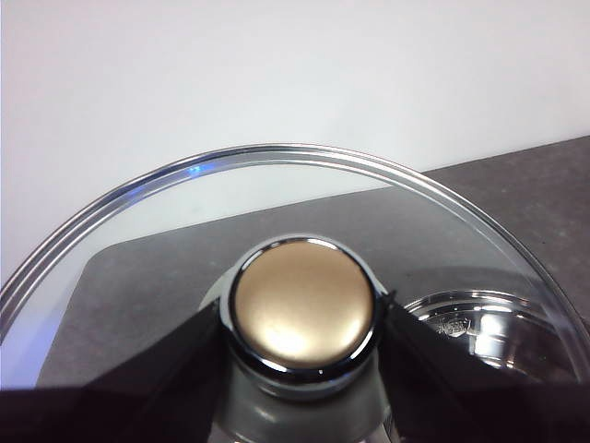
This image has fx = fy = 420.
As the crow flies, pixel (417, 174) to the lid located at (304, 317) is 13.0 centimeters.
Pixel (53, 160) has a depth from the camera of 74.2 centimeters.
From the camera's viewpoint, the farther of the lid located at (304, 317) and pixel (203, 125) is pixel (203, 125).
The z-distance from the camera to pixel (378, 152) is 86.8 centimeters.
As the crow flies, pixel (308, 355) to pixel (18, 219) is 87.7 centimeters.
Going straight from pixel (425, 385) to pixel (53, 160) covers 81.5 centimeters.
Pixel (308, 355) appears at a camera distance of 9.6 centimeters.
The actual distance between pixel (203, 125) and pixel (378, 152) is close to 35.6 centimeters.
